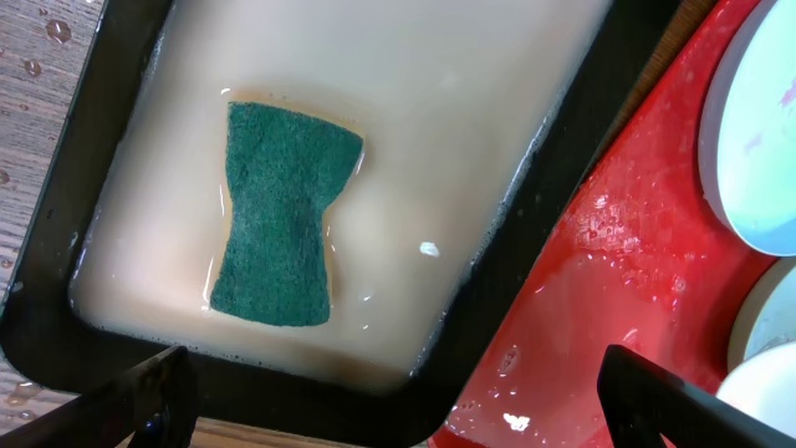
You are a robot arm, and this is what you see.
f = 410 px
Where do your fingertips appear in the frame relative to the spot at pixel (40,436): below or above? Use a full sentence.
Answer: The fingertips appear above the spot at pixel (40,436) in the frame.
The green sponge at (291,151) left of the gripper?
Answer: Yes
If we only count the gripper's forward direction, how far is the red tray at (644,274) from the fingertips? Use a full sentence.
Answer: The forward distance from the fingertips along the gripper's axis to the red tray is 6 in.
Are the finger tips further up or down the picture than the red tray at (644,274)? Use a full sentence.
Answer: In the picture, the finger tips appear further down.
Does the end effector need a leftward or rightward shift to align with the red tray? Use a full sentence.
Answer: To center on the red tray, the arm must translate right.
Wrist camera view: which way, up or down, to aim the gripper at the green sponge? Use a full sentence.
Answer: Going by the hand-eye camera, the hand must shift toward the green sponge up.
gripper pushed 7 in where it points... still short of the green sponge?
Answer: No
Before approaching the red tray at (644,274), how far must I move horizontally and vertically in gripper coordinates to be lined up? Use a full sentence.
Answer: To line the gripper up with the red tray at (644,274) in its own frame, it should move 6 in right and 3 in down.
